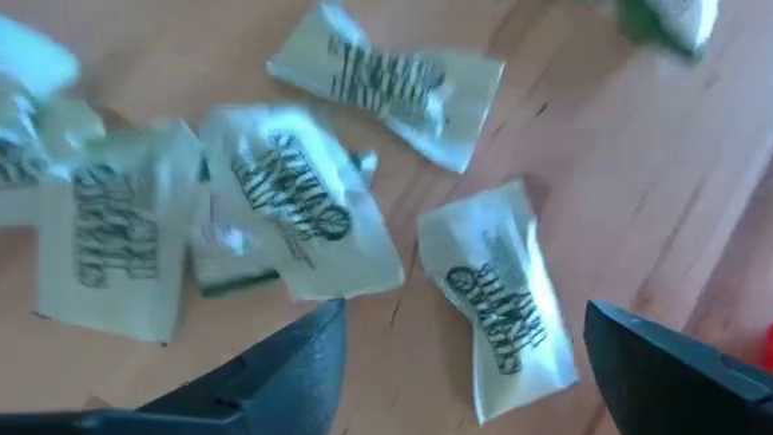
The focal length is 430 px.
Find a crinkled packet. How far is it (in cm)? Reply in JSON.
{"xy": [482, 256], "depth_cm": 12.1}
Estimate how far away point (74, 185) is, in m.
0.107
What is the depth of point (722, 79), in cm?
14.5
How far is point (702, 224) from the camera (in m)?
0.138
